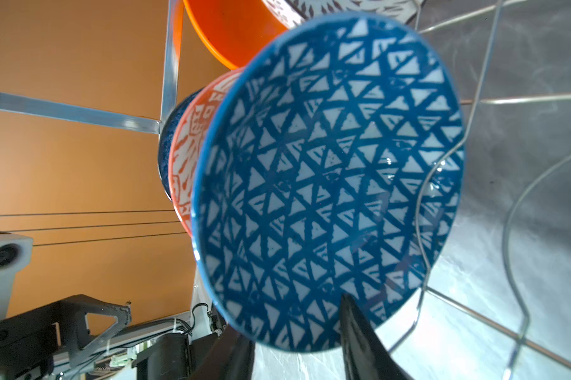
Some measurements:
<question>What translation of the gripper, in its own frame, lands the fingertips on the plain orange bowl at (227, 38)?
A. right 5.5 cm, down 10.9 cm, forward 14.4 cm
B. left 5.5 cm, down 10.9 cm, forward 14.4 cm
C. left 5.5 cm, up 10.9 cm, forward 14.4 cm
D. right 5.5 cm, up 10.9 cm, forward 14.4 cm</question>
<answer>C.</answer>
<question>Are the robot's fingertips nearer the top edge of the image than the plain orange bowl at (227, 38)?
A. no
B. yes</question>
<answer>A.</answer>
